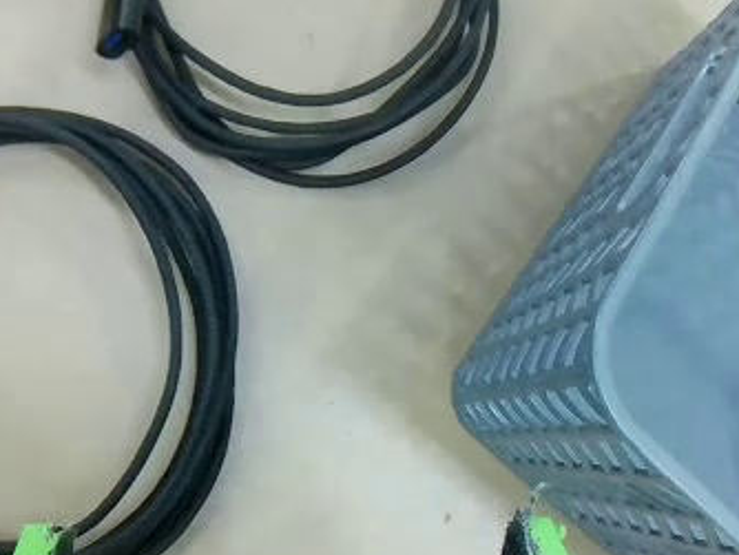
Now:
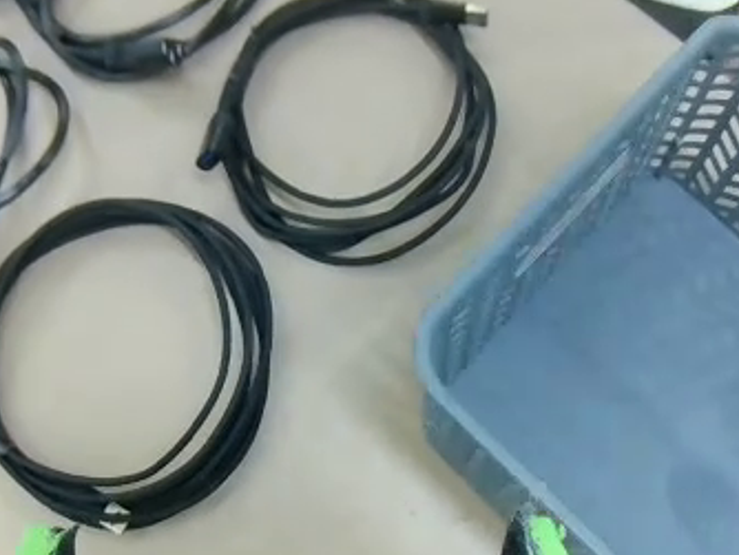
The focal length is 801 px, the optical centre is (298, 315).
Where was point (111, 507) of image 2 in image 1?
out of view
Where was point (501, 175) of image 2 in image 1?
[506, 56]
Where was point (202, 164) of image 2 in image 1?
[104, 51]
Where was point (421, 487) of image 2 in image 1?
[455, 485]
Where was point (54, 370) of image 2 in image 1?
out of view
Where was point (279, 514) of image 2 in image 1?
[273, 549]
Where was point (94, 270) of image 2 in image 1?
out of view
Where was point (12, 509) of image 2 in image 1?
out of view
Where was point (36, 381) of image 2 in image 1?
out of view
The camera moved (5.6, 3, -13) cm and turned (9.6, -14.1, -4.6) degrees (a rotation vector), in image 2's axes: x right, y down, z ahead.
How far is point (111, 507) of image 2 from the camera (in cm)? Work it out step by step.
In image 1: out of view, so can't triangulate
Estimated depth ≈ 37.0 cm
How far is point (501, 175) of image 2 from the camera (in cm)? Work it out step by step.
In image 1: (506, 56)
Lens distortion: too large to triangulate
Estimated depth ≈ 42.1 cm
